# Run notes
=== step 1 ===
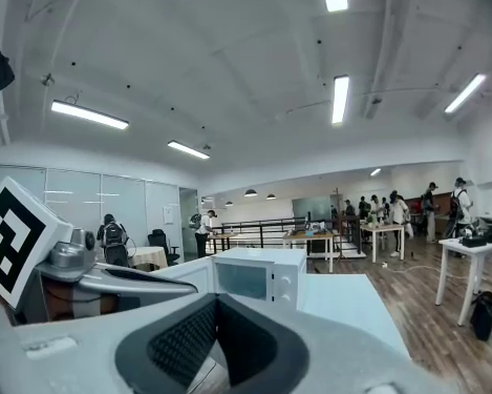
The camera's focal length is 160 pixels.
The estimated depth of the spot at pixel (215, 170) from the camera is 507 centimetres.
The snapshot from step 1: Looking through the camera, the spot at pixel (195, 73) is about 228 centimetres away.
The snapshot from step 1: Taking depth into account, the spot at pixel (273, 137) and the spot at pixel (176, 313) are 472 centimetres apart.
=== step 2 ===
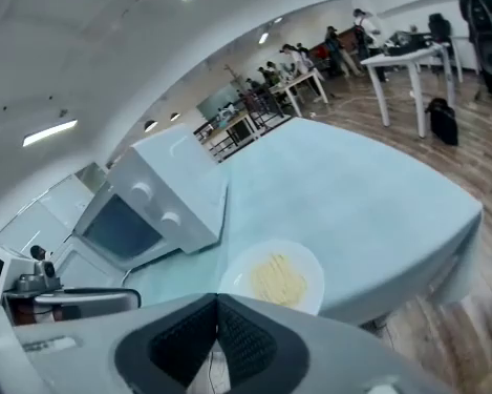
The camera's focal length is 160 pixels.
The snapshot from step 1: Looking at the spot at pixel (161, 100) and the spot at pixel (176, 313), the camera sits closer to the spot at pixel (176, 313).
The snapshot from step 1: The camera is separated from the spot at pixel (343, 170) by 365 centimetres.
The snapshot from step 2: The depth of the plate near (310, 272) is 18 centimetres.
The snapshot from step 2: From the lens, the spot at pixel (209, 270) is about 29 centimetres away.
